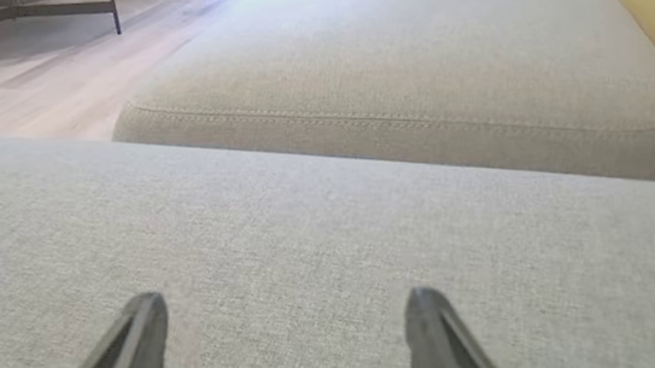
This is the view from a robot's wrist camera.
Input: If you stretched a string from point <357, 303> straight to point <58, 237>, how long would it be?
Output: 15.2 cm
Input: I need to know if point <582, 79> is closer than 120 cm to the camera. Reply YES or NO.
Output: YES.
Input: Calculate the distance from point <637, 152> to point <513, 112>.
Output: Just about 10.1 cm.
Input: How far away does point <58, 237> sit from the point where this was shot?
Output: 27.5 cm or so.
